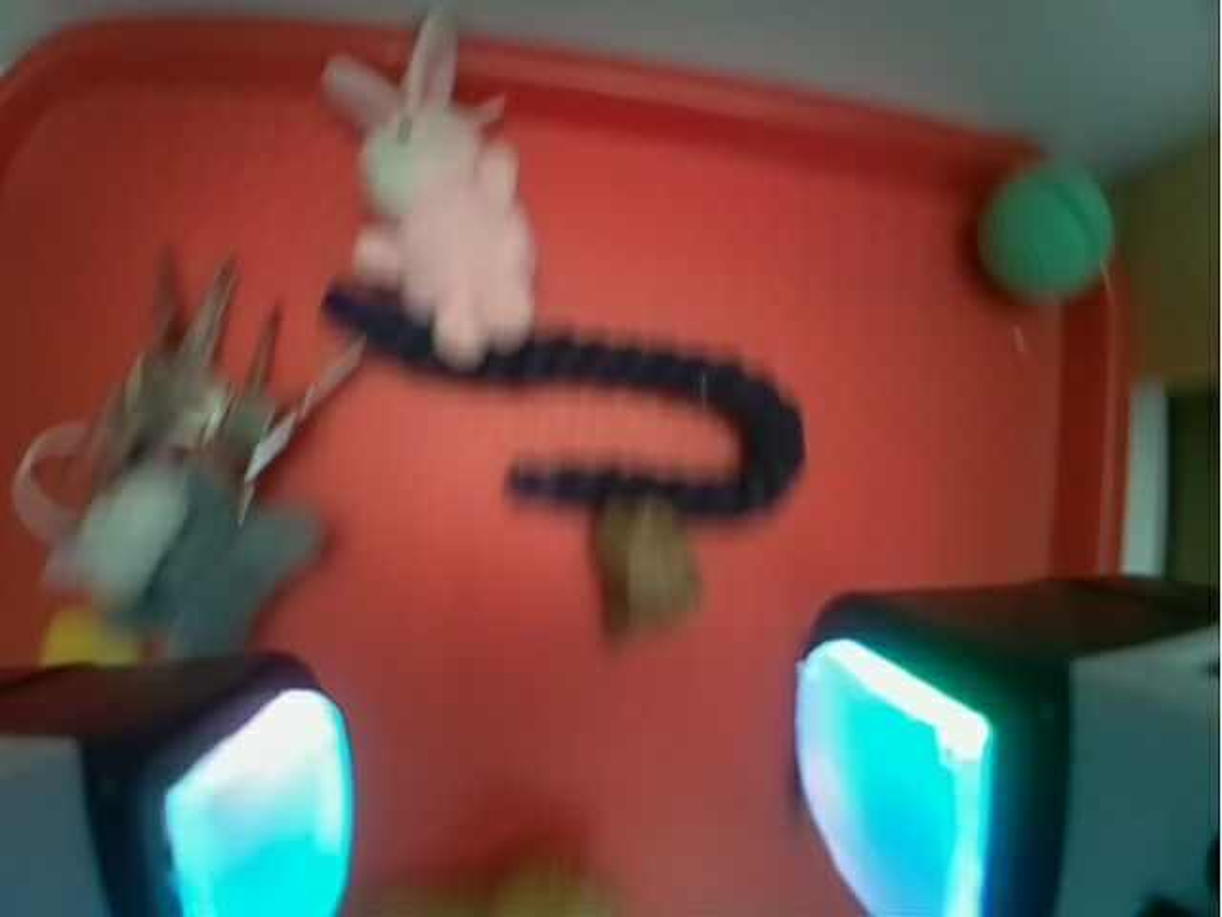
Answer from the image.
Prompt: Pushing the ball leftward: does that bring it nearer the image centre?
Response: yes

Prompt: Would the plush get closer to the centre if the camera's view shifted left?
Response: yes

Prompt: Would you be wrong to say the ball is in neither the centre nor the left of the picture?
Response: no

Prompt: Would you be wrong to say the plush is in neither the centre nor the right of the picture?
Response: no

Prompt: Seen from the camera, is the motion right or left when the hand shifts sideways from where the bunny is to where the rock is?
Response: right

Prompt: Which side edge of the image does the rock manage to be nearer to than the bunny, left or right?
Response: right

